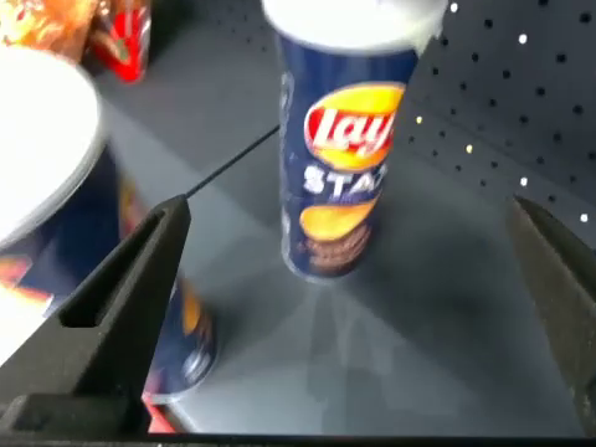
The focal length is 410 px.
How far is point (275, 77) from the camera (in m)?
0.44
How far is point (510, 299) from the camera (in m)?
0.31
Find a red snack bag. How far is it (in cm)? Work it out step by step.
Position in the image: (122, 19)
Edge pixels: (91, 36), (148, 41)
Size in pixels = √((148 - 91)² + (41 - 36)²) = 57 px
Physical size ≈ 5.4 cm
Depth = focal length × physical size / size in pixels = 410 × 5.4 / 57 = 38.8 cm
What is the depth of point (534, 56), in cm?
26.0
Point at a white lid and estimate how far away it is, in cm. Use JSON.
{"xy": [343, 25], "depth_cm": 13.8}
